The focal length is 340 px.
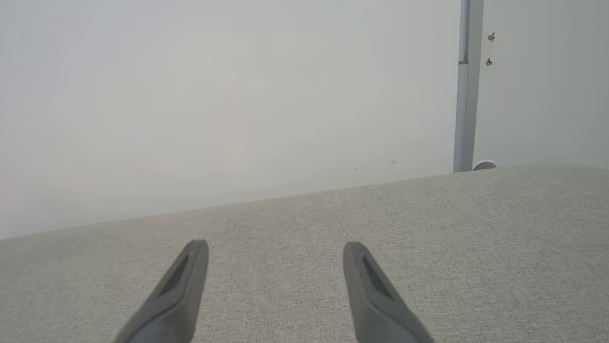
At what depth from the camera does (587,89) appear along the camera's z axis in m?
0.644

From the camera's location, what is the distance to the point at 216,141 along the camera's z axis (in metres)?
0.591

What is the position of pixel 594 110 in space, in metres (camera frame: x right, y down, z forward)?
(0.519, -0.109, 0.659)

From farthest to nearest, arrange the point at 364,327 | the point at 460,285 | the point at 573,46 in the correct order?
the point at 573,46, the point at 460,285, the point at 364,327

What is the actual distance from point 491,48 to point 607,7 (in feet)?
0.606

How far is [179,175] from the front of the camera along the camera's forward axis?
2.020 ft

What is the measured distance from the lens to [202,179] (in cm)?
62.0

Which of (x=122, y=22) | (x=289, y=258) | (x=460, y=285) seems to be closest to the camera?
(x=460, y=285)

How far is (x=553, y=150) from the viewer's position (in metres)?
0.688

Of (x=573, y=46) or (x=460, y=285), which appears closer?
(x=460, y=285)

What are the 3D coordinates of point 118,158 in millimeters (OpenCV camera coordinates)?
(-339, -24, 598)

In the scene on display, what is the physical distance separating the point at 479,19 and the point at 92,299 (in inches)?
26.20

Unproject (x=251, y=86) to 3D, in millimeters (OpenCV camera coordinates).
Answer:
(-86, -136, 556)

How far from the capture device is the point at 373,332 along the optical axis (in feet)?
0.269

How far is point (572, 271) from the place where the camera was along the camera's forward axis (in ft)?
0.901

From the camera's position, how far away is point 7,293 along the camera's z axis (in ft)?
1.154

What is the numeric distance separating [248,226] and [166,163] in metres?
0.291

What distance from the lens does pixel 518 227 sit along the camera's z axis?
1.084ft

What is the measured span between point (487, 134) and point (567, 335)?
0.506m

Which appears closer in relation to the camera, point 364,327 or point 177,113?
point 364,327

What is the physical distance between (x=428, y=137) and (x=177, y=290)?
0.576m

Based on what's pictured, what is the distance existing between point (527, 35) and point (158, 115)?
2.054 ft

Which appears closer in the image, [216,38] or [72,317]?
[72,317]
